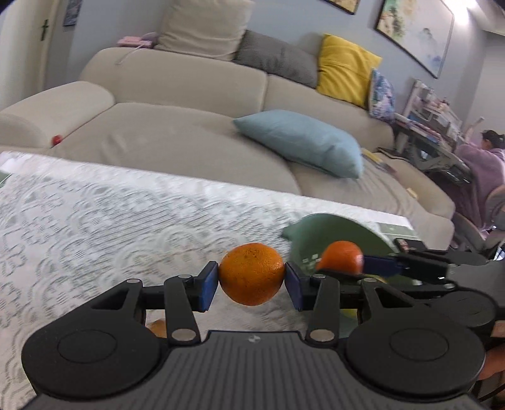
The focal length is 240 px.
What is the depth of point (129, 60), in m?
0.865
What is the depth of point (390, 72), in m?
1.285
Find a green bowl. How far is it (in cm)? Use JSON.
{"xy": [311, 235], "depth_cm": 34.7}
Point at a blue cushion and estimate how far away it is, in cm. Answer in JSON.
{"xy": [381, 104], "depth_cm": 123.5}
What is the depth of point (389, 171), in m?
1.089
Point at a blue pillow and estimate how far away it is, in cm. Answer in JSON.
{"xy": [307, 141], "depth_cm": 70.6}
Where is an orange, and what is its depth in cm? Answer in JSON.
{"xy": [251, 271], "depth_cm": 13.3}
